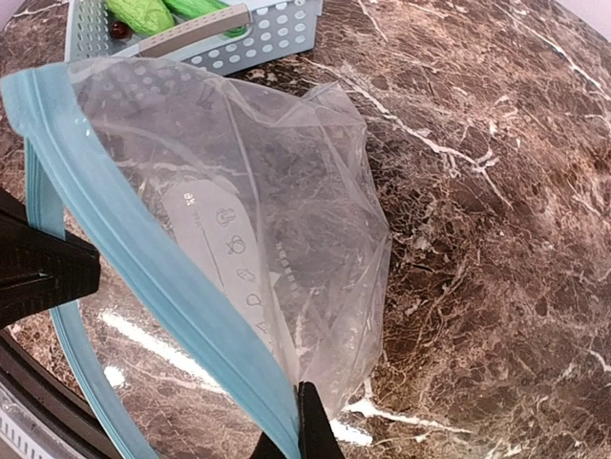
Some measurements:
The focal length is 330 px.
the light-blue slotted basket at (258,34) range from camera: 8.9 inches
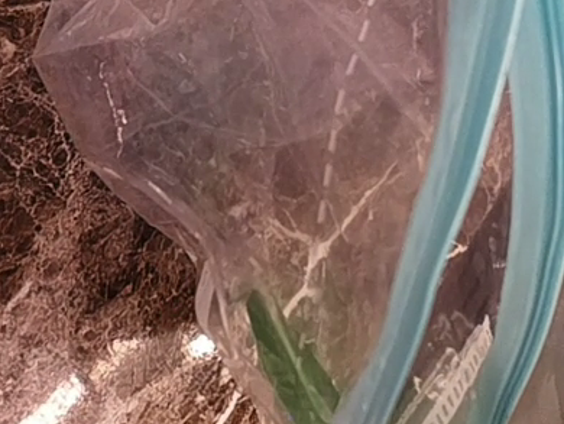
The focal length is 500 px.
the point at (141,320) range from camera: 9.4 inches
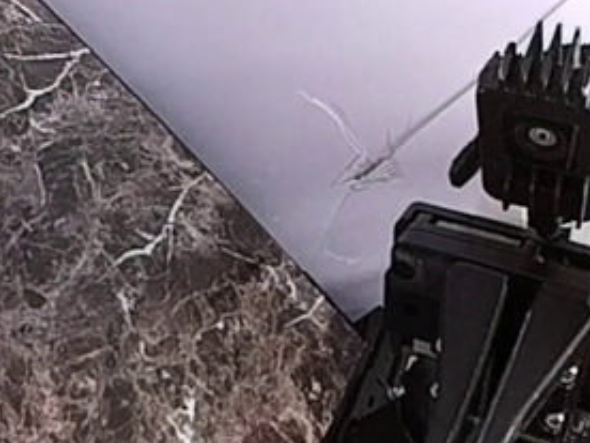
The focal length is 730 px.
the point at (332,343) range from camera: 27.3 inches
